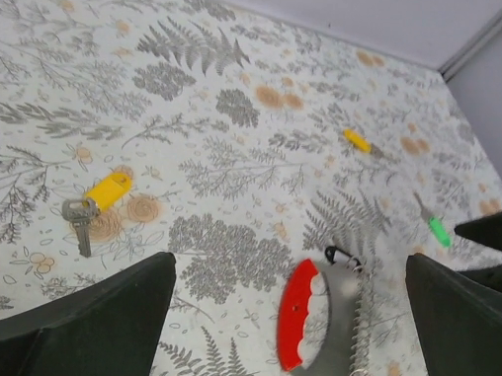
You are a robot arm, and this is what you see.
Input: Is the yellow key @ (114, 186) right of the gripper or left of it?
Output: left
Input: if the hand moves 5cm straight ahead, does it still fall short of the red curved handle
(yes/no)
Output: yes
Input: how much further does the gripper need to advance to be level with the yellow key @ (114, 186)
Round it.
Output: 15cm
